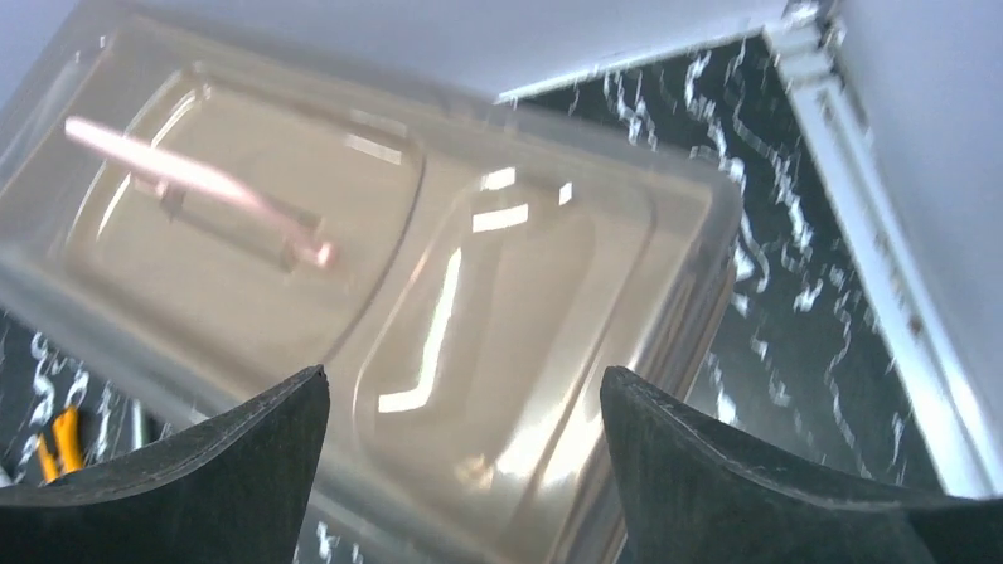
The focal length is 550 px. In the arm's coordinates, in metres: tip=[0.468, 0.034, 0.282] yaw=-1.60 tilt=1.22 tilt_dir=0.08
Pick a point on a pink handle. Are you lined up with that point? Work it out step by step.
Pink handle: at (166, 169)
Going straight down, the gripper lands at: (494, 407)
Error right in the picture ≈ -0.122 m
Error up in the picture ≈ 0.093 m
Picture right, in the arm's axes = (cos(yaw), sin(yaw)) = (cos(-1.60), sin(-1.60)) = (-0.029, -1.000)
Picture up, in the arm's axes = (-sin(yaw), cos(yaw)) = (1.000, -0.029)
Move = error right × picture right + error up × picture up = -0.122 × (-0.029, -1.000) + 0.093 × (1.000, -0.029) = (0.097, 0.119) m
New position = tip + move = (0.468, 0.034) + (0.097, 0.119) = (0.565, 0.153) m
Distance to move = √(0.097² + 0.119²) = 0.154 m
Lined up (within 0.02 m)? 0.154 ≥ 0.02, so no
